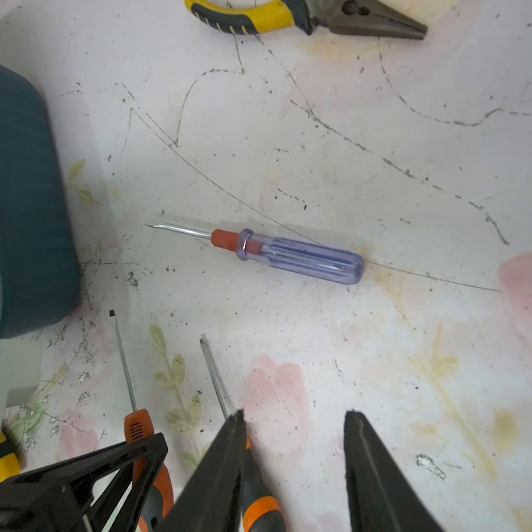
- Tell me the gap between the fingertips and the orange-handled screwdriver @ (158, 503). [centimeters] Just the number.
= 18
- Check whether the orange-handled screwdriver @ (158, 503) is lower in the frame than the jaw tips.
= yes
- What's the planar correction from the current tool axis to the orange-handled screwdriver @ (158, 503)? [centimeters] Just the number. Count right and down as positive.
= -9, 15
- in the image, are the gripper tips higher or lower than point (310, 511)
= higher
